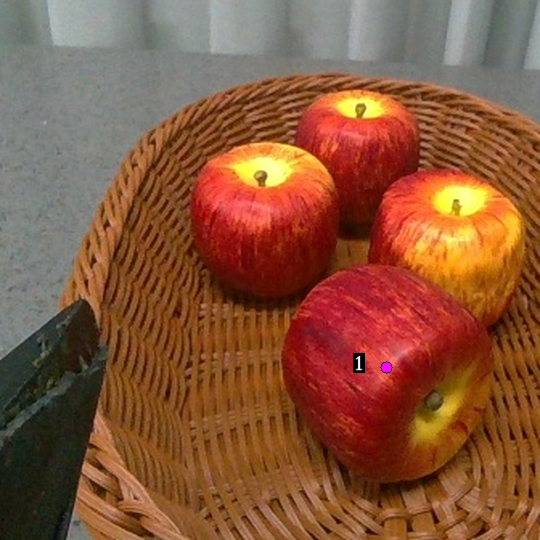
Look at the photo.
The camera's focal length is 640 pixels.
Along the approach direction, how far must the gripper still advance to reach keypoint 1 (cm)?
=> 6.4 cm.
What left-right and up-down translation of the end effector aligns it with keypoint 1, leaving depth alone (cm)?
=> 1.9 cm to the right, 8.0 cm down.
